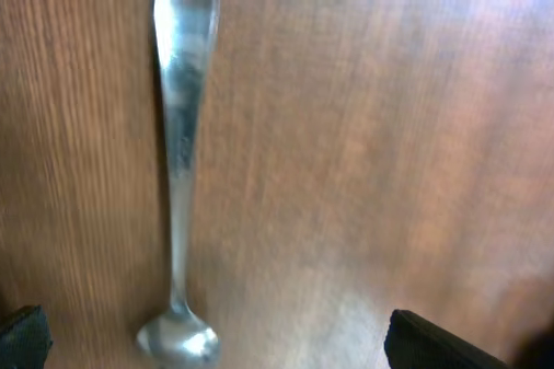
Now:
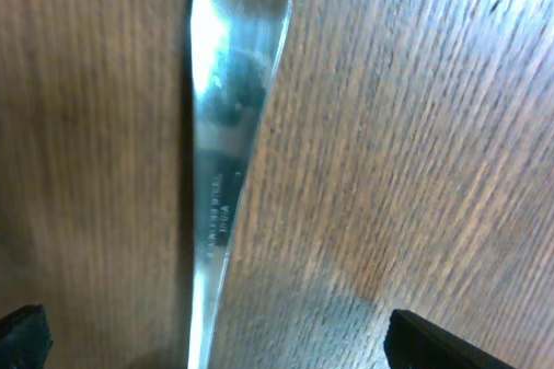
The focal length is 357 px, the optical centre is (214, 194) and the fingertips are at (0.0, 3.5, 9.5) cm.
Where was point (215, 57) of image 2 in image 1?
[172, 39]
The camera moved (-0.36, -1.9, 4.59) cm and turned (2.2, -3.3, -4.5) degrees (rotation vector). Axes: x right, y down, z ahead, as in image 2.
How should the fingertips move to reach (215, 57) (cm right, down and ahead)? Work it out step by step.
Same point in image 1: (172, 39)
Lens distortion: small, but the parallax is too slight for a reliable depth
Depth ≈ 7.7 cm
Right of the camera = (x - centre x) * depth / focal length = (215 - 214) * 7.7 / 357 = 0.0 cm
Down from the camera = (y - centre y) * depth / focal length = (57 - 194) * 7.7 / 357 = -3.0 cm
Offset = (right, down, depth) - fingertips = (0.0, -3.0, 7.7) - (0.0, 3.5, 9.5) = (0.0, -6.5, -1.8) cm
Between the fingers? no
